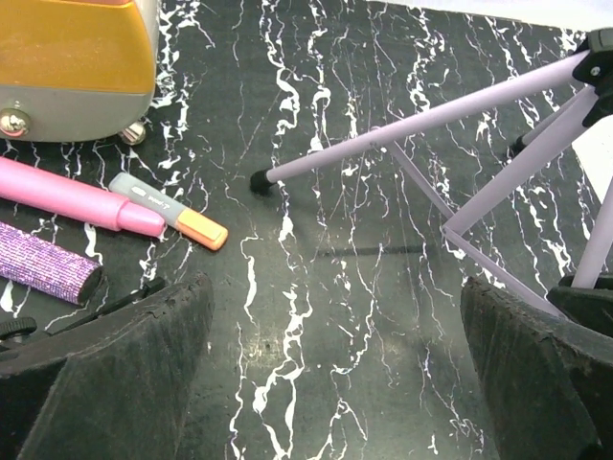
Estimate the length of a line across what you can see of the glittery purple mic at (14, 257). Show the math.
Actual span ≈ 3.7 cm
Edges: (6, 277), (25, 233)
Span in the image = √((25 − 6)² + (277 − 233)²) = 48 px
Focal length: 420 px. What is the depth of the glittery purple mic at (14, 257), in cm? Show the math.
Distance = focal length × actual span / span in the image = 420 × 3.7 / 48 = 32.4 cm
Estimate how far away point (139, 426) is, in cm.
9.6
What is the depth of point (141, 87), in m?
0.331
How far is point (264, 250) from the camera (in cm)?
40.5
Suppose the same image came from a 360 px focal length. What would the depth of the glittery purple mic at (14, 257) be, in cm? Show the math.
Distance = focal length × actual span / span in the image = 360 × 3.7 / 48 = 27.8 cm
